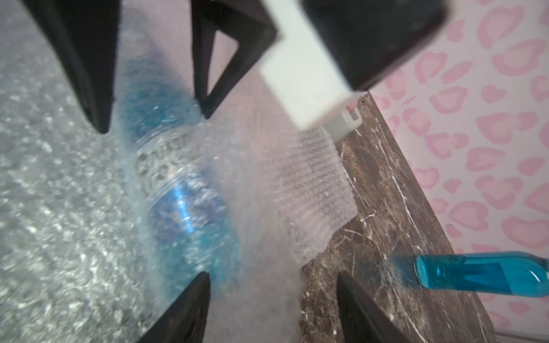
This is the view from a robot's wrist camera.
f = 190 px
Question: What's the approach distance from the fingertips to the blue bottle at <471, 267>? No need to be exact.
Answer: ~14 centimetres

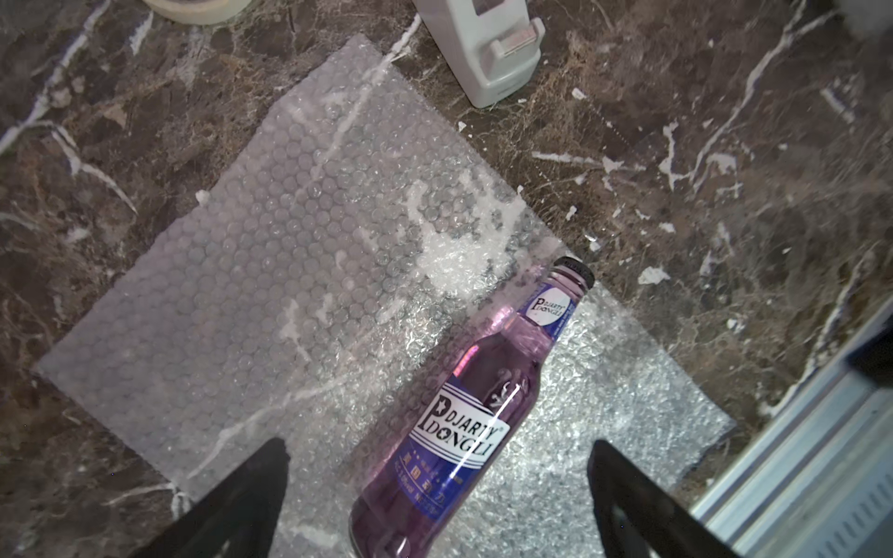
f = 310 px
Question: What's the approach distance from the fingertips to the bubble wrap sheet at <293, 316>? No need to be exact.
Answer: ~12 centimetres

